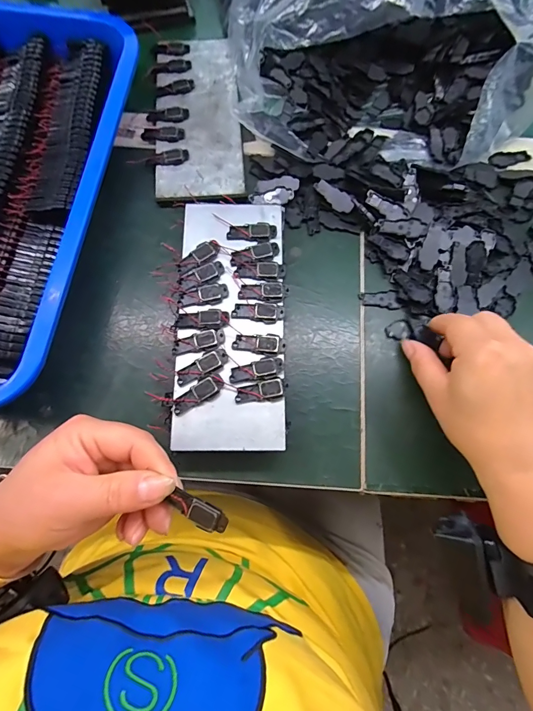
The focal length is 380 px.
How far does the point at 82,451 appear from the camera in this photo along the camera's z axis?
8.30 inches

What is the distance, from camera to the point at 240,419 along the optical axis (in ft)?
0.869

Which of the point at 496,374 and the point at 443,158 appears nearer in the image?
the point at 496,374

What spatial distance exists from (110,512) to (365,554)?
356mm

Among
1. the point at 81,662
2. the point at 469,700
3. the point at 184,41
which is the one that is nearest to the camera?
the point at 81,662

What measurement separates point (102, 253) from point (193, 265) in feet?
0.296

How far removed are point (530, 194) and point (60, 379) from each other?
0.441m

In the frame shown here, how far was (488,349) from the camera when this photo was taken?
0.752 feet

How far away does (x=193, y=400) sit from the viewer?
0.871 ft

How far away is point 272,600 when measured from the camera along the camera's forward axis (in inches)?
11.29

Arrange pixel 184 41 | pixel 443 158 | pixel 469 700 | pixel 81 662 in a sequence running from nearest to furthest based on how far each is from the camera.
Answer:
pixel 81 662 → pixel 443 158 → pixel 184 41 → pixel 469 700

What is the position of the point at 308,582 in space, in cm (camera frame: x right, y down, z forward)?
(4.0, 21.8, 36.1)

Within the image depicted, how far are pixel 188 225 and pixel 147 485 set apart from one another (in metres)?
0.204

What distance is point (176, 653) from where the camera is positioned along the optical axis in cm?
21.4

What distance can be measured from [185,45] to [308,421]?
0.403 metres

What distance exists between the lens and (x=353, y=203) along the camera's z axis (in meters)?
0.332

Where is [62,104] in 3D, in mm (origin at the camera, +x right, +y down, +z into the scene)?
(-180, -221, 331)

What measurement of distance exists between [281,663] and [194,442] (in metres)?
0.140

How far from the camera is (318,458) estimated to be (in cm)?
28.4

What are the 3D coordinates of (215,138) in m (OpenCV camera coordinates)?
(-0.048, -0.204, 0.353)

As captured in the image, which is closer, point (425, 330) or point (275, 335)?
point (275, 335)

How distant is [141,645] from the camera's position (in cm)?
21.5

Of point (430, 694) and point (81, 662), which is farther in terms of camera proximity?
point (430, 694)
